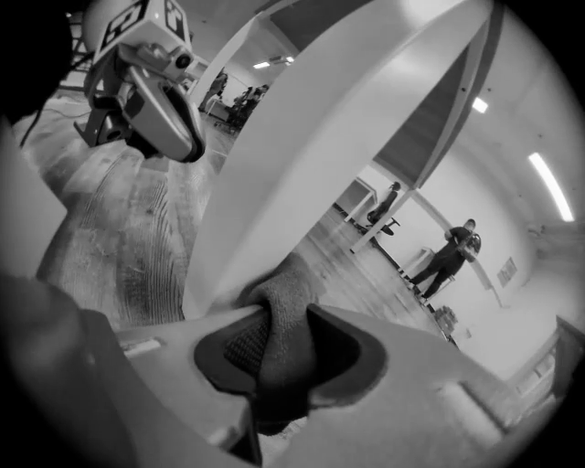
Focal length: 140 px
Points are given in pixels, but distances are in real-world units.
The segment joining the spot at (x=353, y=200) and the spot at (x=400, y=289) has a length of 7 feet.
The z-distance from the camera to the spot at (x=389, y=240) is 9 feet.
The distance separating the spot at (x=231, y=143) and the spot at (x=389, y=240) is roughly 11 feet.
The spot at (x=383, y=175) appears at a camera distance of 9 feet.
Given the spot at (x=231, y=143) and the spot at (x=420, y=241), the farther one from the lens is the spot at (x=420, y=241).
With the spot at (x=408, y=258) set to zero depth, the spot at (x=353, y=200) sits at 2 feet.
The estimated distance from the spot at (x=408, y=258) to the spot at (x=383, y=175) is 6 feet.
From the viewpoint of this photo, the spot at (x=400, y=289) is 4 feet away.
